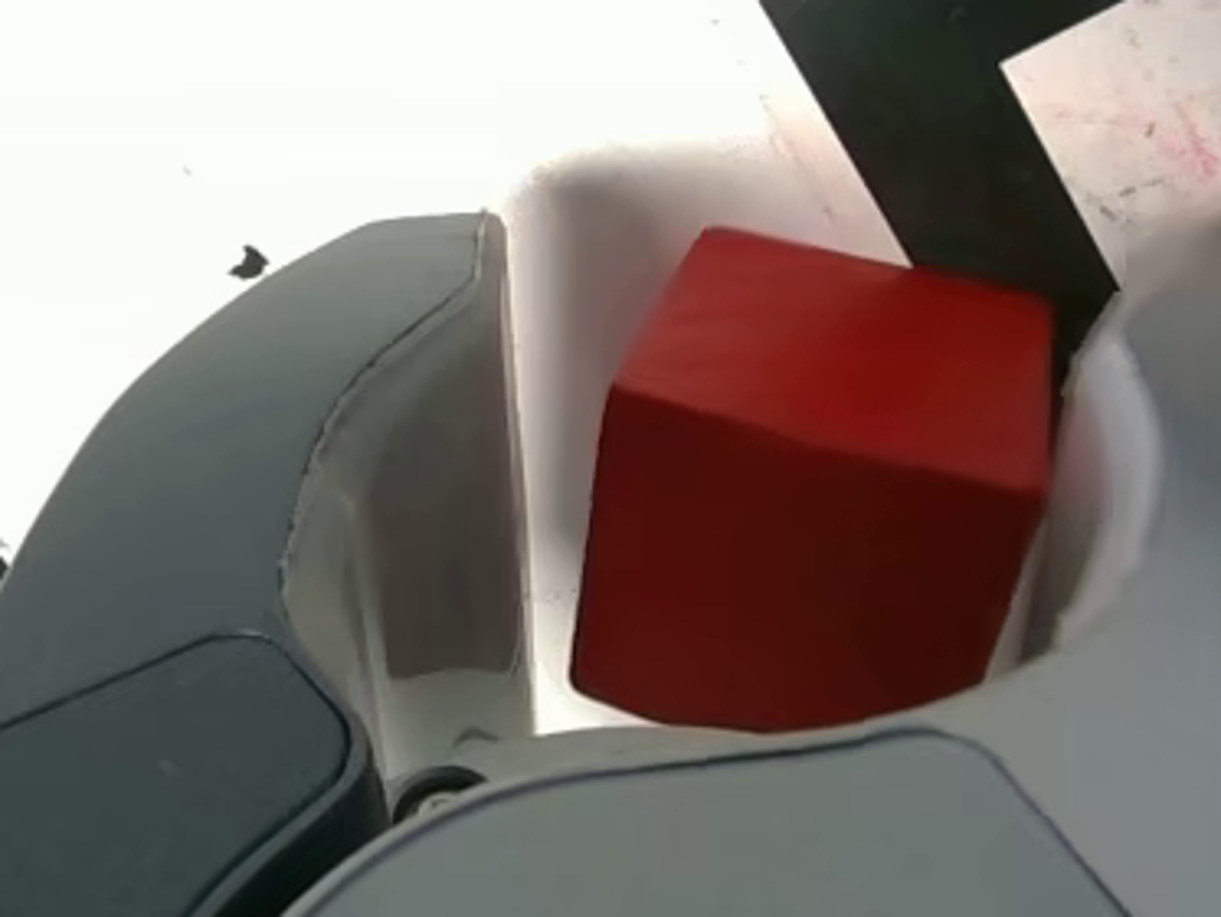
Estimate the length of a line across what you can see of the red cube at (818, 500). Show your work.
Physical span ≈ 3.9 cm
Edge pixels: (598, 455), (1030, 544)
Span in the image = sqrt((1030 - 598)^2 + (544 - 455)^2) = 441 px
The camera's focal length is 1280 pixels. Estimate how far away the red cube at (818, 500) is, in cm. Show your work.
Depth = focal length * physical span / span in the image = 1280 * 3.9 / 441 = 11.3 cm
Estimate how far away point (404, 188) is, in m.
0.165
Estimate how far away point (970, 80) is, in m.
0.133
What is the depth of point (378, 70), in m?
0.159
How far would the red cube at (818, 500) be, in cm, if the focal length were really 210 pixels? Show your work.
Depth = focal length * physical span / span in the image = 210 * 3.9 / 441 = 1.9 cm
